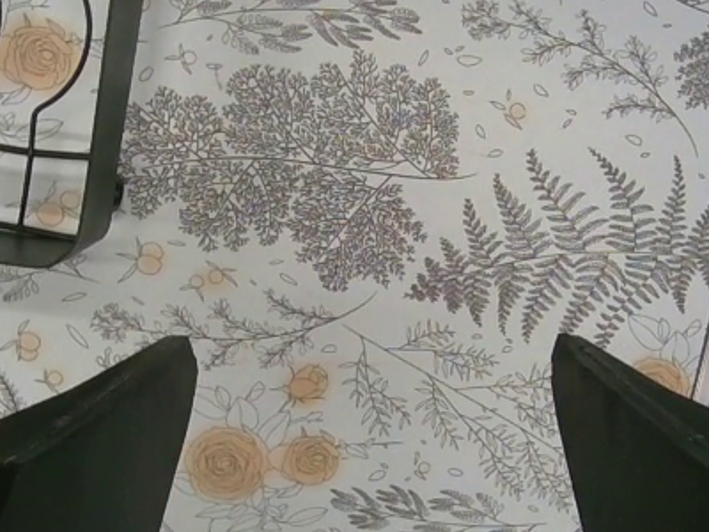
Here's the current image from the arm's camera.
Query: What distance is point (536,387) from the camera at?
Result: 34.5 centimeters
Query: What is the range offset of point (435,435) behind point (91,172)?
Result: 9.5 centimeters
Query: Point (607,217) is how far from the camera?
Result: 33.0 centimeters
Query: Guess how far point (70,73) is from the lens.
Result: 30.1 centimeters
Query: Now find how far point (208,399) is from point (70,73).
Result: 15.9 centimeters
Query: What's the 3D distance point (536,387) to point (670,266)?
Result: 8.9 centimeters
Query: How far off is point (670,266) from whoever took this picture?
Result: 33.7 centimeters
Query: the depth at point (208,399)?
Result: 33.4 centimeters
